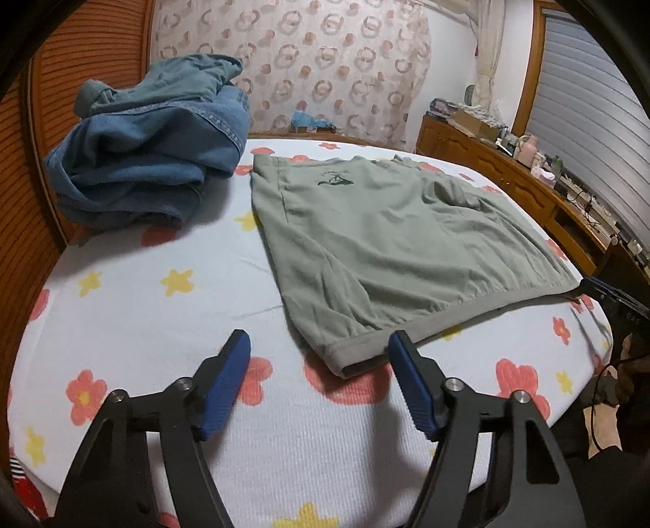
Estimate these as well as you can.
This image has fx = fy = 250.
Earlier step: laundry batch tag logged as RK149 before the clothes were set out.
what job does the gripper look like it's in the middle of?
It looks like it's folding clothes on a bed.

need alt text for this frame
Wrist-camera view of a two-jaw gripper over a sage green garment laid on a floral sheet, with a pile of denim behind it.

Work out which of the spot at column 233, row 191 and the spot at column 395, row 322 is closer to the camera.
The spot at column 395, row 322

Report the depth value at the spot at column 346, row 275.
Approx. 15 centimeters

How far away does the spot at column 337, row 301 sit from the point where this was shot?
Approx. 14 centimeters

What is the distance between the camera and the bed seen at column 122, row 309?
Approx. 12 centimeters

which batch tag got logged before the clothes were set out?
The logged batch tag was RK149.

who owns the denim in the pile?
Can't tell from the photo who the denim belongs to.

